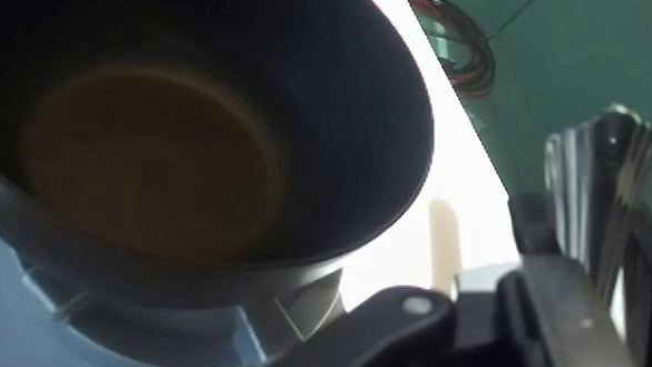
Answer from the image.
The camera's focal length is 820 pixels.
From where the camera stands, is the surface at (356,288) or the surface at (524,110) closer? The surface at (356,288) is nearer the lens.
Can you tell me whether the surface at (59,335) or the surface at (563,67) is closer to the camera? The surface at (59,335), it seems.
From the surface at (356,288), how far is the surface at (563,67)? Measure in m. Roughly 1.447 m.
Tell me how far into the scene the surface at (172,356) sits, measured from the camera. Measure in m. It's about 0.287 m away.
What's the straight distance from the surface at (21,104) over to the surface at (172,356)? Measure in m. Looks like 0.102 m.
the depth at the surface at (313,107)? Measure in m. Looks like 0.334 m.
